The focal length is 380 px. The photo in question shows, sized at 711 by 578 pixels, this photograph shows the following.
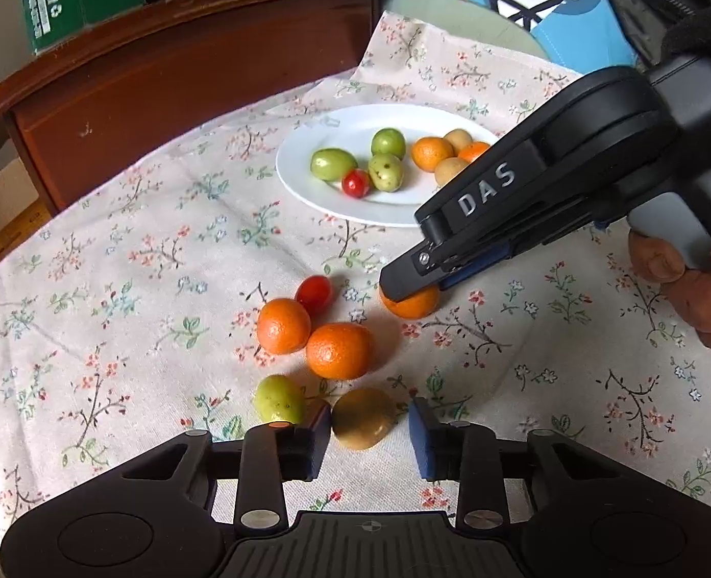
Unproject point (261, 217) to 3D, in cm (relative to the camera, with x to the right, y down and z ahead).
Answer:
(-7.2, -5.5, 28.1)

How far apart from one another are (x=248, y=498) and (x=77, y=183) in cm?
39.2

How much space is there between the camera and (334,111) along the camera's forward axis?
1.204 ft

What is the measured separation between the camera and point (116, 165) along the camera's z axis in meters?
0.330

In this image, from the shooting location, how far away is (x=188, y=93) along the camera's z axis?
341 mm

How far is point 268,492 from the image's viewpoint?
0.068 m

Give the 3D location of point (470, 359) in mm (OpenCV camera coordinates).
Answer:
(61, 37, 193)

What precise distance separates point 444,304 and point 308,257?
93mm

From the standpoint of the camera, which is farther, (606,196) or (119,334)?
(119,334)

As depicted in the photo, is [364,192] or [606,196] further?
[364,192]

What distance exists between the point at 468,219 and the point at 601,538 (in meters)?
0.090

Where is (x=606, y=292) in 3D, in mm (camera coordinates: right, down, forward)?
(168, -1, 217)

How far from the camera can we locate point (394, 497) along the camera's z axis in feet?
0.483

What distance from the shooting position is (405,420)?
0.565 feet

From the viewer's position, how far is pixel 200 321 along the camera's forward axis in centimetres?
21.9

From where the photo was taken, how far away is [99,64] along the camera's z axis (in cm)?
25.1

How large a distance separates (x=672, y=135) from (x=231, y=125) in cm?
39.5

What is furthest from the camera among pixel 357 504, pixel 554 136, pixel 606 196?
pixel 357 504

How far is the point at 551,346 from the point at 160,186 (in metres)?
0.347

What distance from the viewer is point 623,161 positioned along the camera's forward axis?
0.083 m

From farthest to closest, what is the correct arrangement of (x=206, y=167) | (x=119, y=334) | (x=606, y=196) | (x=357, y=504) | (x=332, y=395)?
1. (x=206, y=167)
2. (x=119, y=334)
3. (x=332, y=395)
4. (x=357, y=504)
5. (x=606, y=196)

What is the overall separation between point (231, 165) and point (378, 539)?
34.2 cm

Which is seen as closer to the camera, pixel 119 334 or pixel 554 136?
pixel 554 136
